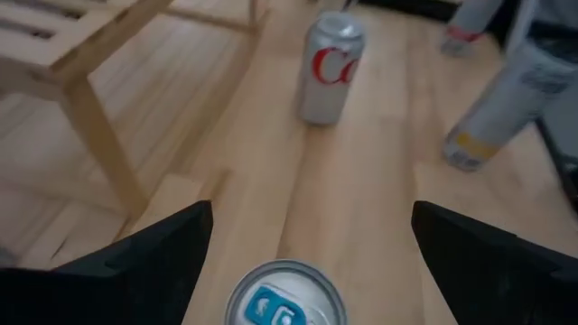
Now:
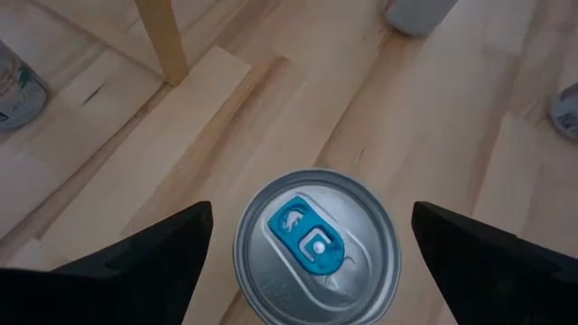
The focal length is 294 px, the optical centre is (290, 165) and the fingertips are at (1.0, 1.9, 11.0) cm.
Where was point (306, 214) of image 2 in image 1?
[271, 298]
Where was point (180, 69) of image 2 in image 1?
[139, 204]
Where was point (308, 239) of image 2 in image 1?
[277, 317]
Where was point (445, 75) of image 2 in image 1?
[360, 148]
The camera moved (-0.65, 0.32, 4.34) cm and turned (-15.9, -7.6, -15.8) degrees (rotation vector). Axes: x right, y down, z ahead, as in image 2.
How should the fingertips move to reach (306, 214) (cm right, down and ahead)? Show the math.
Match in image 1: (271, 298)
Lens distortion: small
With the camera's turn undone = (271, 298) rotated by (15.9, 7.6, 15.8) degrees = (288, 205)
Disparity in x = 288 − 306 = -18 px
Pixels from centre = 288 − 290 = -2 px
Depth = (focal length × move right − pixels from centre × move ahead) / disparity = (294 × (-0.65) − (-2) × 4.34) / (-18) = (-191.1 − (-8.68)) / (-18) = -182.42 / (-18) = 10.1 cm
Right of the camera = (x − centre x) × depth / focal length = (306 − 290) × 10.1 / 294 = 0.5 cm
Down from the camera = (y − centre y) × depth / focal length = (214 − 165) × 10.1 / 294 = 1.7 cm
Offset = (right, down, depth) − fingertips = (0.5, 1.7, 10.1) − (1.0, 1.9, 11.0) = (-0.5, -0.2, -0.9) cm
Between the fingers? yes
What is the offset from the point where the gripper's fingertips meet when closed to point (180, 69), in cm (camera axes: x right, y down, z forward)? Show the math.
Match in image 1: (139, 204)
Lens distortion: small
With the camera's turn undone = (139, 204) rotated by (15.9, 7.6, 15.8) degrees = (189, 87)
Disparity in y = 87 − 69 = 18 px
Pixels from centre = 87 − 165 = -78 px
Depth = (focal length × move down − pixels from centre × move ahead) / disparity = (294 × 0.32 − (-78) × 4.34) / 18 = (94.08 − (-338.52)) / 18 = 432.6 / 18 = 24.0 cm
Right of the camera ≈ -9.2 cm
Down from the camera ≈ -7.9 cm
Offset = (right, down, depth) − fingertips = (-9.2, -7.9, 24.0) − (1.0, 1.9, 11.0) = (-10.2, -9.8, 13.0) cm
Between the fingers? no
